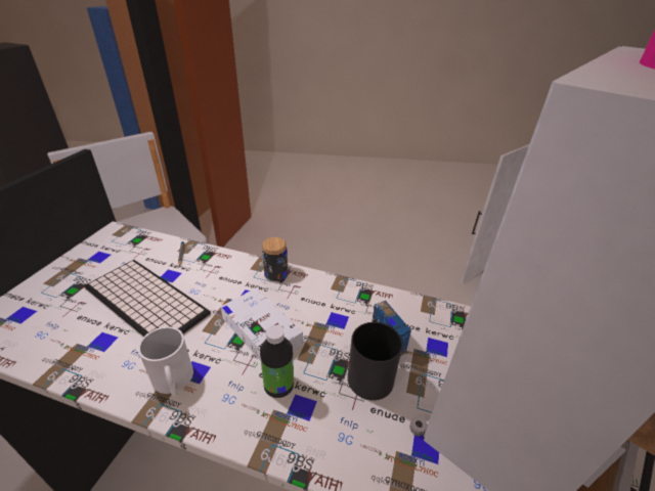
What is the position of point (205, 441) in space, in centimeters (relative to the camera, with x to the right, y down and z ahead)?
(-20.5, 32.8, 63.1)

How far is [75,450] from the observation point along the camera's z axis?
1202mm

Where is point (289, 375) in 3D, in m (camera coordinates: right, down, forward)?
(-0.069, 0.234, 0.676)

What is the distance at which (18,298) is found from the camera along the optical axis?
0.882 m

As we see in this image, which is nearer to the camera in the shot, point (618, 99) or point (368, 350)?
point (618, 99)

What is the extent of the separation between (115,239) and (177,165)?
0.961 m

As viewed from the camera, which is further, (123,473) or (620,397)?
(123,473)

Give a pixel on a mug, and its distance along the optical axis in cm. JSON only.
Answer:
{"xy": [376, 348], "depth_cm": 74.7}

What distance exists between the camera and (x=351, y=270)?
2.308m

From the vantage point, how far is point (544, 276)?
1.239ft

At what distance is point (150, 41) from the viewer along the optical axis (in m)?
1.604

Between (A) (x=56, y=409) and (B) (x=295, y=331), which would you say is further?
(A) (x=56, y=409)

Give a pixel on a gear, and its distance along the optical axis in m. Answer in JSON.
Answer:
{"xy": [418, 422], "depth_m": 0.661}

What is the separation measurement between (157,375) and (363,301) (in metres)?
0.469

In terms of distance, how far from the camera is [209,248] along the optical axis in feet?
3.480

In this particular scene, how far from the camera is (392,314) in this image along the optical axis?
777 mm

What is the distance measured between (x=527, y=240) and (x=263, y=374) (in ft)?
1.625

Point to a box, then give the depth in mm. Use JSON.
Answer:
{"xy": [256, 320], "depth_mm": 797}

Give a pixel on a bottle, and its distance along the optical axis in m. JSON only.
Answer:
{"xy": [276, 363], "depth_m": 0.638}

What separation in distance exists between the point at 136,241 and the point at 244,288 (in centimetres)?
38.4

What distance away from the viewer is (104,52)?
7.163 feet
